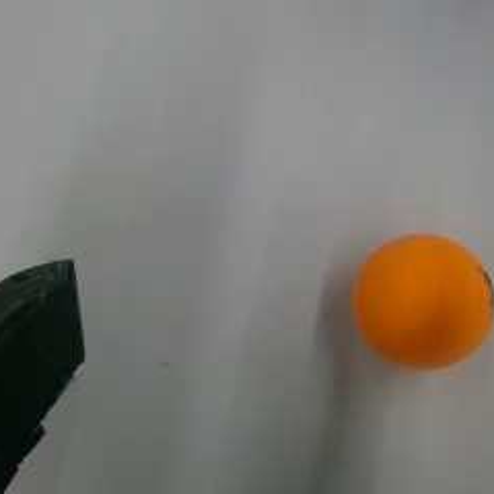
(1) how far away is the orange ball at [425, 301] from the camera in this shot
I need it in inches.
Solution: About 5 inches.
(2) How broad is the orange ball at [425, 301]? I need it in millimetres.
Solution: About 38 millimetres.
